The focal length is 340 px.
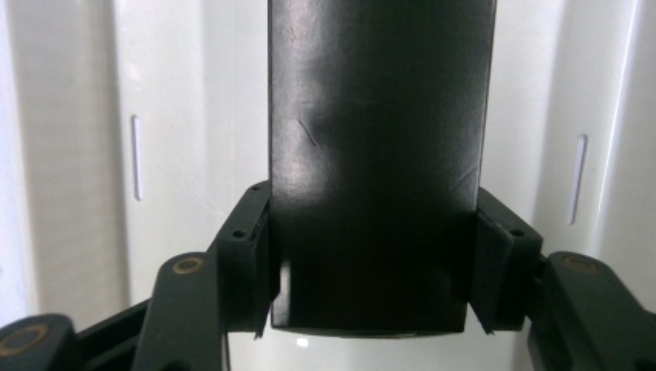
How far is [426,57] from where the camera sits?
0.073 m

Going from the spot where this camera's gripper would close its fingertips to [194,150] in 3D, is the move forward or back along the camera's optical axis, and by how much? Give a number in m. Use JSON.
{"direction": "forward", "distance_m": 0.021}

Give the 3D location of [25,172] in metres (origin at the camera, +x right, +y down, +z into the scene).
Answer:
(-0.095, -0.004, 0.105)

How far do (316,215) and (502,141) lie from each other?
0.280 ft

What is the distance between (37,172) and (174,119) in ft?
0.153

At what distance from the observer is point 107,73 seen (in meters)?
0.128

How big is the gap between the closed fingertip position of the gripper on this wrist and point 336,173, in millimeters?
37

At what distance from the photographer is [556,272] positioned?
6.3 centimetres

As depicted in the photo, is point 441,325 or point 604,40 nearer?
point 441,325

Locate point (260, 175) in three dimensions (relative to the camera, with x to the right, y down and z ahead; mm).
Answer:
(-27, -4, 134)

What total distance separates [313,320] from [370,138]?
4.7 cm

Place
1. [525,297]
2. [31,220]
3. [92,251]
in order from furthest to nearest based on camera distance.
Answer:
1. [92,251]
2. [31,220]
3. [525,297]

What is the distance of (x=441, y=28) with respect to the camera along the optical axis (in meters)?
0.072

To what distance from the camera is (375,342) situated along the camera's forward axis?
0.145 metres

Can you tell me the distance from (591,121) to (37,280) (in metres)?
0.202

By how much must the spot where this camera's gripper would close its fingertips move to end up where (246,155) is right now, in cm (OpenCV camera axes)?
(-4.2, -2.0, 2.0)

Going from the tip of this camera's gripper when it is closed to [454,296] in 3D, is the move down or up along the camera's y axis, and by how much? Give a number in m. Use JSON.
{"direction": "down", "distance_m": 0.020}

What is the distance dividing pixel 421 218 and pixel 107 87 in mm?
127

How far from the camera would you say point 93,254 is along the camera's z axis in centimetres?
13.0

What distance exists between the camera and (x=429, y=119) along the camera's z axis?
0.076 m

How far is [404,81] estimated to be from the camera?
0.074m

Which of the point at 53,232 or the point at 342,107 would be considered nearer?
the point at 342,107

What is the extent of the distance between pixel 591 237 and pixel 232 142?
146 mm

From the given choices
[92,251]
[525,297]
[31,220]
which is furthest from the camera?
[92,251]

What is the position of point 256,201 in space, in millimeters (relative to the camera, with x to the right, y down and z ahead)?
(-19, 4, 89)

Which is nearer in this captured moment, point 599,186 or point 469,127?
point 469,127

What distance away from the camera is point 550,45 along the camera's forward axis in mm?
119
